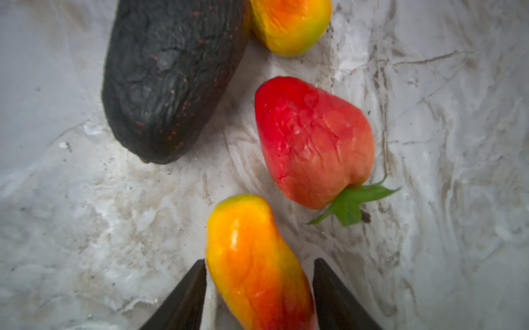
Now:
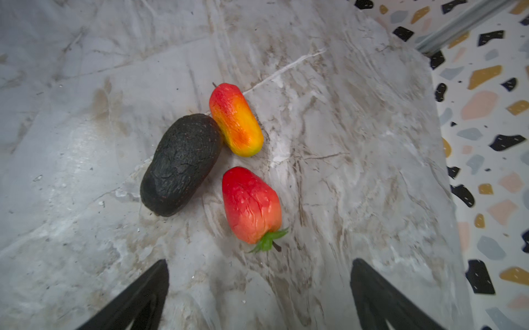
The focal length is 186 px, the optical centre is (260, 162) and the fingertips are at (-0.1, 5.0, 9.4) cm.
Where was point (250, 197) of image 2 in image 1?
[312, 122]
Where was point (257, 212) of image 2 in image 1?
[328, 151]
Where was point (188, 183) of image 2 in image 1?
[186, 95]
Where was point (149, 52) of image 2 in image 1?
out of view
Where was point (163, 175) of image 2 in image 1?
[130, 77]
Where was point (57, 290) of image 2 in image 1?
[27, 272]
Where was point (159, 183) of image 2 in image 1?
[124, 95]
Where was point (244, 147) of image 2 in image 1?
[294, 22]
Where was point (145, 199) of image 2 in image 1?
[115, 133]
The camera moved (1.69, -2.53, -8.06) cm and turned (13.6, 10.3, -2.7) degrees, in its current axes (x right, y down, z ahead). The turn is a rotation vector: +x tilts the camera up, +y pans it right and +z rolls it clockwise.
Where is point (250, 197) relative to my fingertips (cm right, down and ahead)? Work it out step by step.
Match in image 1: (312, 122)
Lens distortion: small, but non-square pixels can throw off triangulation
Depth by eye ≈ 16.9 cm
Right of the camera ≈ -0.9 cm
Down from the camera ≈ 3.0 cm
From the fingertips = (right, down, depth) − fingertips = (-0.9, 3.0, 16.9) − (-0.1, 5.0, 9.4) = (-0.8, -2.0, 7.5) cm
Between the fingers? no
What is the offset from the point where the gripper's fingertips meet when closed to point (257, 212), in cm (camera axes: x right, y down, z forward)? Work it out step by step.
Match in image 1: (328, 151)
Lens distortion: small
Without the rotation = (328, 151) rotated by (-13.6, -10.3, 2.7) degrees = (292, 197)
Disparity in x = 292 − 257 = 35 px
Pixels from centre = 292 − 260 = 32 px
Depth = (focal length × move right − pixels from centre × move ahead) / disparity = (186 × 1.69 − 32 × (-8.06)) / 35 = (314.34 − (-257.92)) / 35 = 572.26 / 35 = 16.4 cm
Right of the camera ≈ -0.3 cm
Down from the camera ≈ 4.2 cm
From the fingertips = (right, down, depth) − fingertips = (-0.3, 4.2, 16.4) − (-0.1, 5.0, 9.4) = (-0.2, -0.8, 7.0) cm
Between the fingers? no
